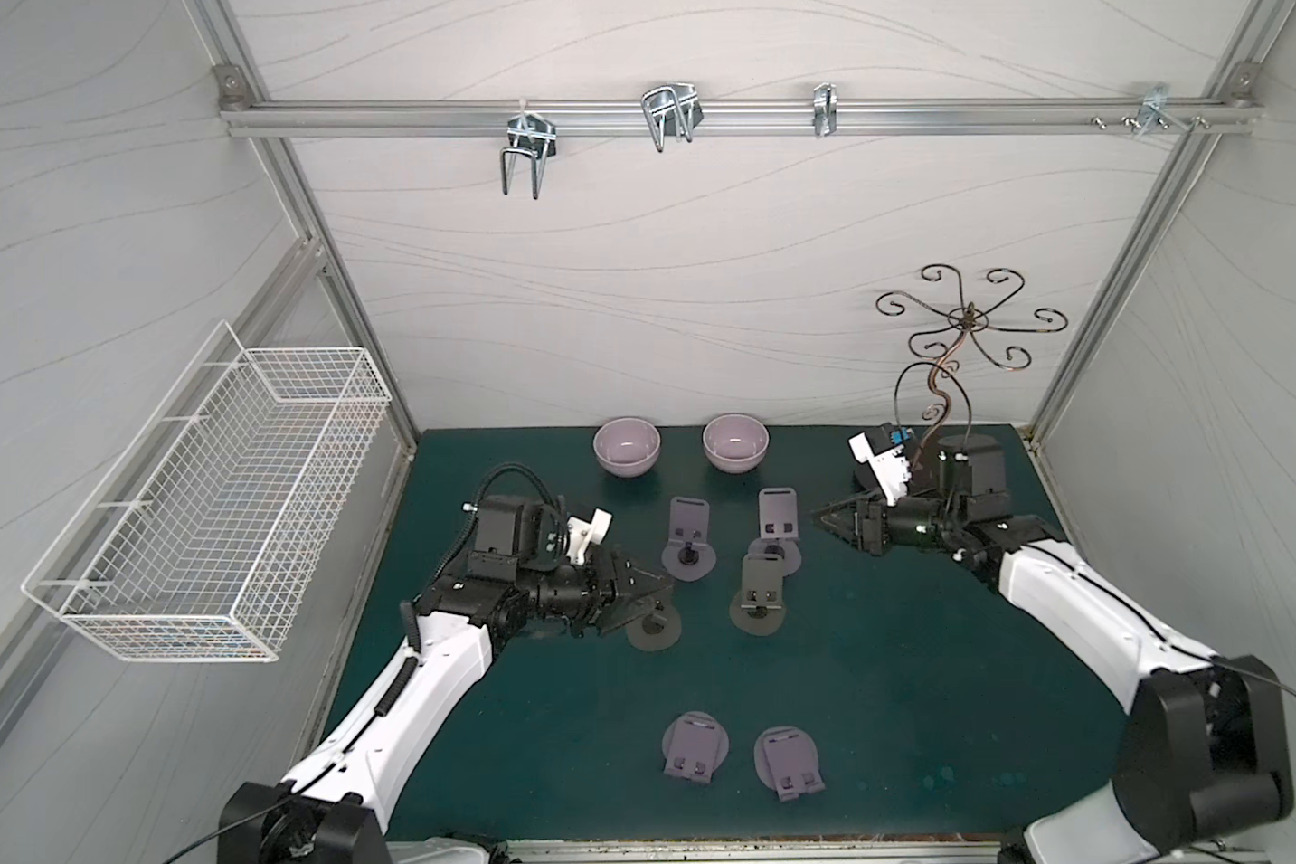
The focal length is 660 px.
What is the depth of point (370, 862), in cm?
41.0
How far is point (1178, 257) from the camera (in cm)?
92.7
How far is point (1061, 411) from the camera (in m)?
1.204
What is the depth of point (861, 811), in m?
0.824
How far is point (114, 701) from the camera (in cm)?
62.8
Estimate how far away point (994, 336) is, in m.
0.934
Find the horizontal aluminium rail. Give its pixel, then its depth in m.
(231, 112), 0.779 m
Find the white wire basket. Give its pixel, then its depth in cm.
(216, 536), 69.7 cm
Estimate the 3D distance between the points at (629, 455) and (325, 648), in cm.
55.7
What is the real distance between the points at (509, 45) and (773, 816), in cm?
98.4
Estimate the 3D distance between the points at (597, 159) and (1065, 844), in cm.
94.5
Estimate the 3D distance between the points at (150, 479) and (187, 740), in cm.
29.4
